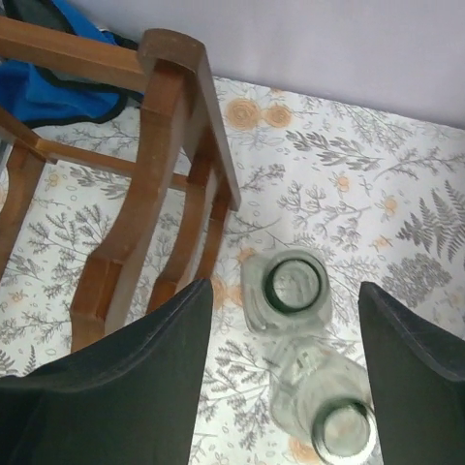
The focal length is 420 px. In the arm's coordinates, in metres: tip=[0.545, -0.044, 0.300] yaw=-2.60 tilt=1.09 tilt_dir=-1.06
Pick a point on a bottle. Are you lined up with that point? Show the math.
Bottle: pixel (321, 411)
Going straight down, the gripper lands at: (282, 297)
Error right in the image ≈ 0.016 m
Error up in the image ≈ -0.048 m
Image right, in the arm's axes = (cos(yaw), sin(yaw)) = (cos(-2.60), sin(-2.60)) = (-0.857, -0.516)
Image up, in the arm's axes = (-sin(yaw), cos(yaw)) = (0.516, -0.857)
Move = error right * image right + error up * image up = 0.016 * (-0.857, -0.516) + (-0.048) * (0.516, -0.857) = (-0.038, 0.033) m
Goal = tip + move = (0.545, -0.044) + (-0.038, 0.033) = (0.507, -0.011) m
Distance to move = sqrt((-0.038)^2 + 0.033^2) = 0.050 m
Lined up (within 0.02 m)? 0.050 >= 0.02, so no
